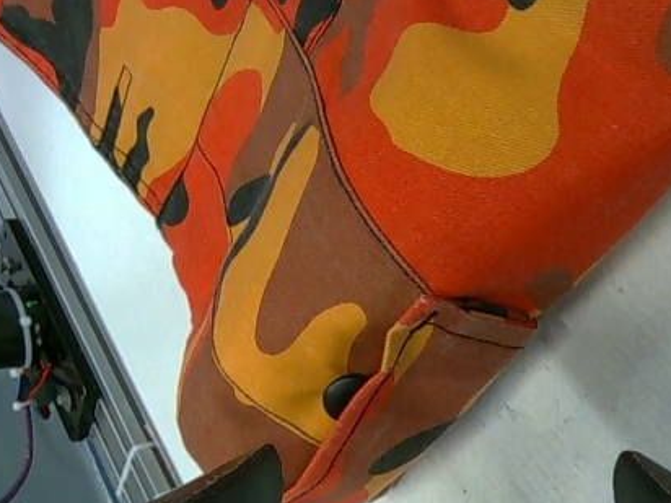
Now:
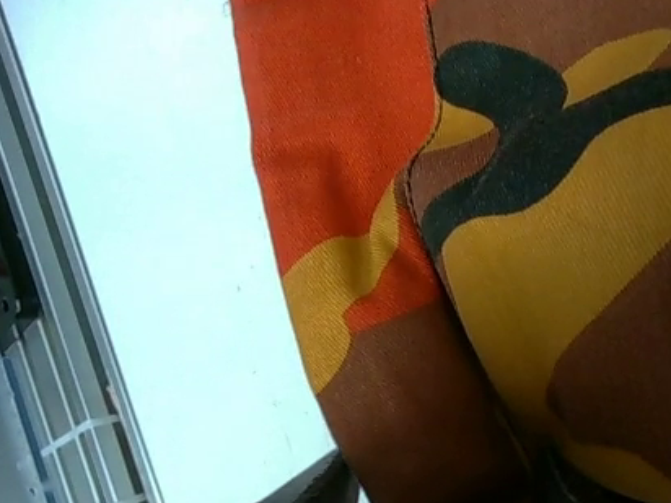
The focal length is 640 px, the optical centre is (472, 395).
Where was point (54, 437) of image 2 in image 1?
[120, 474]
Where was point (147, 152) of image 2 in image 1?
[124, 244]
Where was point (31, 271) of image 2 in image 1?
[91, 366]
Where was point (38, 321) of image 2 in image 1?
[99, 400]
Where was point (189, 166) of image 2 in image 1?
[142, 237]
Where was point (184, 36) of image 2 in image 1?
hidden
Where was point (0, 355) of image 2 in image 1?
[86, 440]
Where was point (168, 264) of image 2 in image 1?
[145, 302]
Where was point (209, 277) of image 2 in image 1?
[162, 293]
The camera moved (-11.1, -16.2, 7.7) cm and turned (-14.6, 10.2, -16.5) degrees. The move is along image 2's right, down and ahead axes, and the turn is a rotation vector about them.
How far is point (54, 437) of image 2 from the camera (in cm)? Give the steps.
Same point in image 1: (120, 474)
Lens distortion: small
Corrected for the turn = (120, 474) rotated by (14.6, -10.2, 16.5) degrees = (-41, 173)
Shift in y = 173 - 437 = -264 px
Pixels from centre = 173 - 395 = -222 px
Depth = (focal length * move down - pixels from centre * move ahead) / shift = (640 * (-16.2) - (-222) * 7.7) / (-264) = (-10368 - (-1709.4)) / (-264) = -8658.6 / (-264) = 32.8 cm
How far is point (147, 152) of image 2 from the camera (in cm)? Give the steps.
Same point in image 1: (124, 244)
Lens distortion: small
Corrected for the turn = (124, 244) rotated by (14.6, -10.2, 16.5) degrees = (1, -119)
Shift in y = -119 - 152 = -271 px
Pixels from centre = -119 - 395 = -514 px
Depth = (focal length * move down - pixels from centre * move ahead) / shift = (640 * (-16.2) - (-514) * 7.7) / (-271) = (-10368 - (-3957.8)) / (-271) = -6410.2 / (-271) = 23.7 cm
